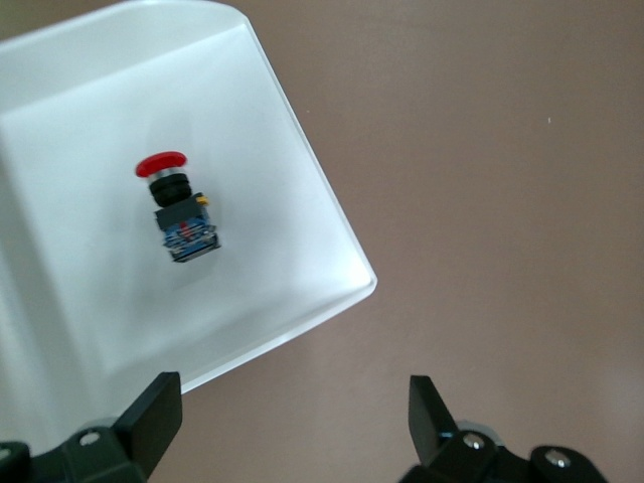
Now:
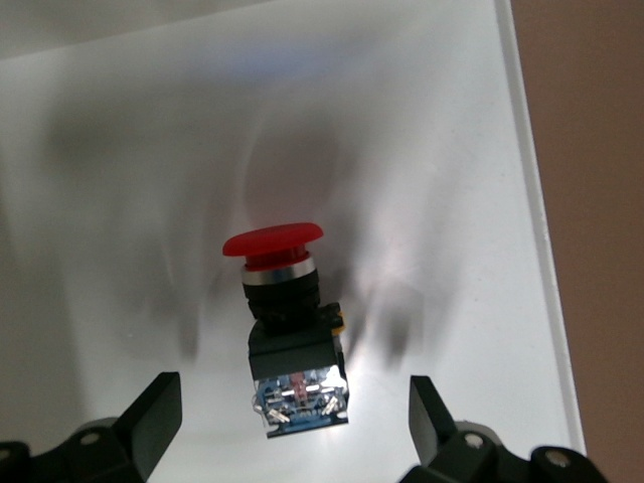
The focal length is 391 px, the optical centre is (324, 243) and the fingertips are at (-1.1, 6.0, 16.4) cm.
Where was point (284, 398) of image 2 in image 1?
[178, 237]
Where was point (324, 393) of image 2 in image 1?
[200, 230]
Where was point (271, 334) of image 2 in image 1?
[166, 206]
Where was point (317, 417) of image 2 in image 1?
[198, 243]
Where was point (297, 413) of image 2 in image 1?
[186, 243]
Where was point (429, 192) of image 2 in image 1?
[244, 135]
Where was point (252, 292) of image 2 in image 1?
[152, 186]
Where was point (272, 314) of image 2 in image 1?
[164, 194]
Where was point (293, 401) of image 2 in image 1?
[183, 238]
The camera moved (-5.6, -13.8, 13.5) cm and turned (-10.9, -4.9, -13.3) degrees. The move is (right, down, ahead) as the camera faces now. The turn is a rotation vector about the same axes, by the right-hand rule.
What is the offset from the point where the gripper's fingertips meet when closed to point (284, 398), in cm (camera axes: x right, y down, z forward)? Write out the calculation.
In image 1: (178, 237)
Lens distortion: small
With the camera's turn undone = (178, 237) rotated by (10.9, 4.9, 13.3) degrees = (225, 133)
Shift in y = 133 - 398 = -265 px
Pixels from centre = 133 - 243 = -110 px
Depth = (focal length · move down - pixels from centre · move ahead) / shift = (391 · (-13.8) - (-110) · 13.5) / (-265) = (-5395.8 - (-1485)) / (-265) = -3910.8 / (-265) = 14.8 cm
Right of the camera = (x - centre x) · depth / focal length = (284 - 324) · 14.8 / 391 = -1.5 cm
Down from the camera = (y - centre y) · depth / focal length = (398 - 243) · 14.8 / 391 = 5.9 cm
From the fingertips = (right, down, depth) - fingertips = (-1.5, 5.9, 14.8) - (-1.1, 6.0, 16.4) = (-0.4, -0.1, -1.6) cm
Is that point where the fingertips would close? yes
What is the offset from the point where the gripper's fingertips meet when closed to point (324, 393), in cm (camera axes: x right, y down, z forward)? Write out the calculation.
In image 1: (200, 230)
Lens distortion: small
With the camera's turn undone = (200, 230) rotated by (10.9, 4.9, 13.3) degrees = (247, 131)
Shift in y = 131 - 393 = -262 px
Pixels from centre = 131 - 243 = -112 px
Depth = (focal length · move down - pixels from centre · move ahead) / shift = (391 · (-13.8) - (-112) · 13.5) / (-262) = (-5395.8 - (-1512)) / (-262) = -3883.8 / (-262) = 14.8 cm
Right of the camera = (x - centre x) · depth / focal length = (324 - 324) · 14.8 / 391 = 0.0 cm
Down from the camera = (y - centre y) · depth / focal length = (393 - 243) · 14.8 / 391 = 5.7 cm
From the fingertips = (right, down, depth) - fingertips = (0.0, 5.7, 14.8) - (-1.1, 6.0, 16.4) = (1.1, -0.3, -1.6) cm
Is that point where the fingertips would close? yes
